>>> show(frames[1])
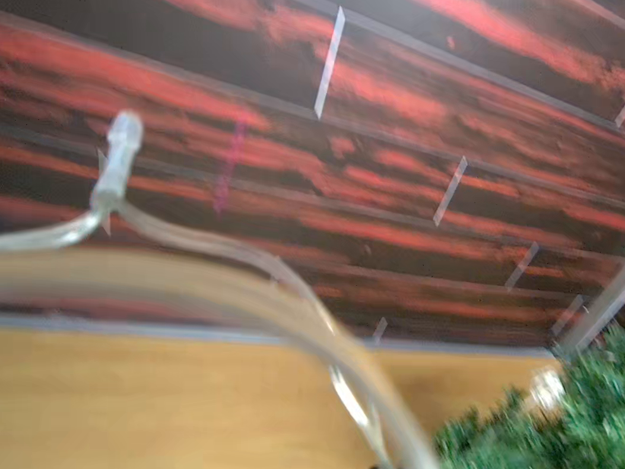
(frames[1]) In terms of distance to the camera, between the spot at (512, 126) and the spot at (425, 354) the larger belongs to the spot at (425, 354).
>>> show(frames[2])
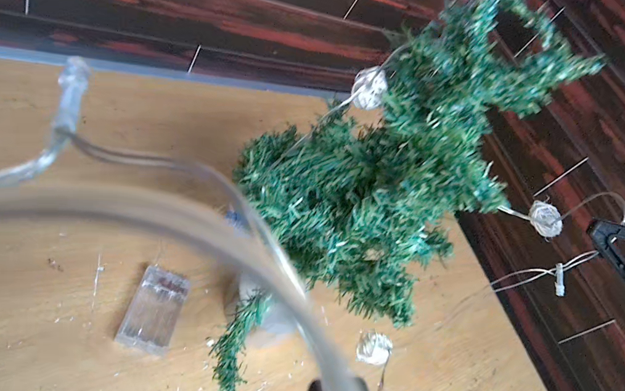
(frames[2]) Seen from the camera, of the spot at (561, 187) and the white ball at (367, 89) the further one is the spot at (561, 187).
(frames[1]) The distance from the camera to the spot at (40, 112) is 48.4 centimetres.
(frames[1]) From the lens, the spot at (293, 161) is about 54.3 centimetres away.
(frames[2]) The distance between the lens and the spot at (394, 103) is 30.5 centimetres.
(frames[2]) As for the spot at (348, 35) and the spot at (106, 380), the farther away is the spot at (348, 35).
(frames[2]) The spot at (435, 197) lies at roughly 31.1 centimetres from the camera.
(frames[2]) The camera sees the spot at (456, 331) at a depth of 70.4 centimetres.
